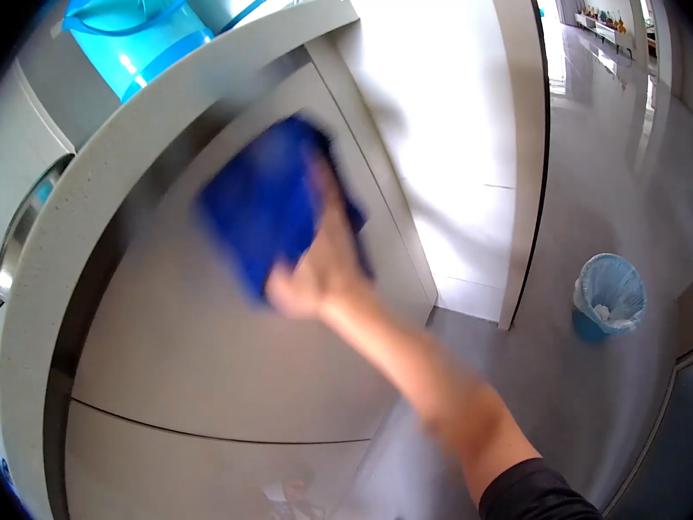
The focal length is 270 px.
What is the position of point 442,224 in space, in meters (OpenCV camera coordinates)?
(0.171, -0.065, 0.455)

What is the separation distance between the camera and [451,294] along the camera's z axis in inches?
25.70

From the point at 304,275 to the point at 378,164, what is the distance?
20.8 centimetres

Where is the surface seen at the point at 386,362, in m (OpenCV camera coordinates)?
(0.041, 0.106, 0.258)

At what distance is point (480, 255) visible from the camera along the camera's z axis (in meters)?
0.458

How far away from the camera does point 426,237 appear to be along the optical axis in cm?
50.0

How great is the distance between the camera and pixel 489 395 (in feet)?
0.772

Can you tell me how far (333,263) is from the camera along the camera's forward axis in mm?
255

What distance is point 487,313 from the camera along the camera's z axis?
650 millimetres

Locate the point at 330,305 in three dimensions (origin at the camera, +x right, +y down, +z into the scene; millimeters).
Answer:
(-15, 44, 255)

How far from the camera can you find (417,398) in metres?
0.259

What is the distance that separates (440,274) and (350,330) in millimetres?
407

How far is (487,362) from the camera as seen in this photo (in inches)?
25.69

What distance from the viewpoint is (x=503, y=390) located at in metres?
0.596
